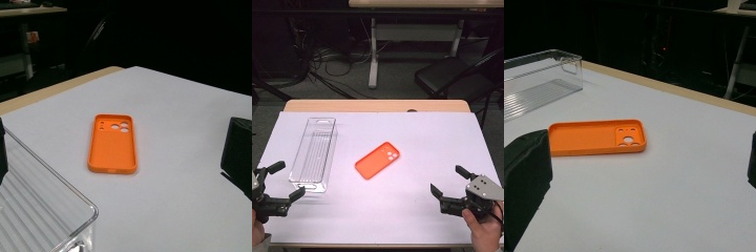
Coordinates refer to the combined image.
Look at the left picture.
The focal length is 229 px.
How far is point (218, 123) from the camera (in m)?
0.462
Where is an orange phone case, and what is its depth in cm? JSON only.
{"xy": [113, 143], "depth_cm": 39.8}
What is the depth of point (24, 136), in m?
0.413
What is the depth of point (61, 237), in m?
0.250
